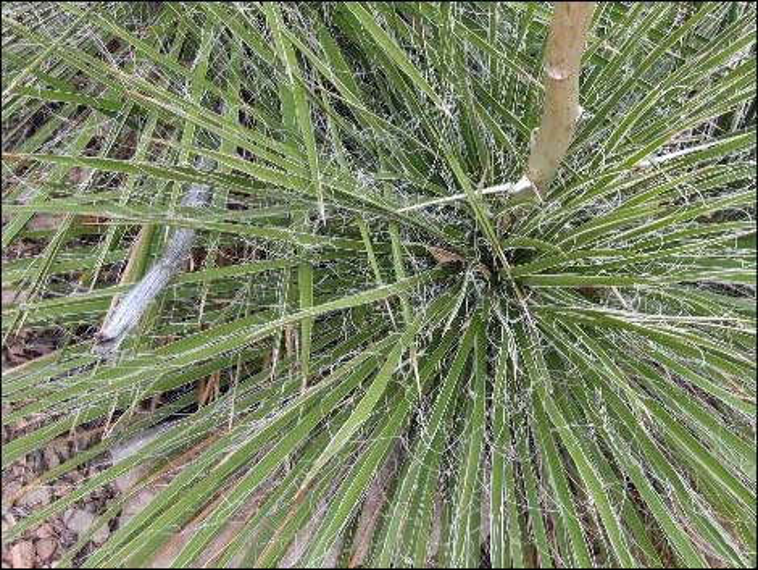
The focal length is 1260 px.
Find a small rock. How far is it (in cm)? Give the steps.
Location: (84, 523)
Edge pixels: (65, 512), (107, 538)
Span in the image = sqrt((107 - 65)^2 + (538 - 512)^2) = 49 px
Physical span ≈ 5.0 cm
Distance = focal length * physical span / span in the image = 1260 * 5.0 / 49 = 128.6 cm
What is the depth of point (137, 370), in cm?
102.6
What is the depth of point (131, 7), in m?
1.153
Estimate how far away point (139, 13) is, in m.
1.169
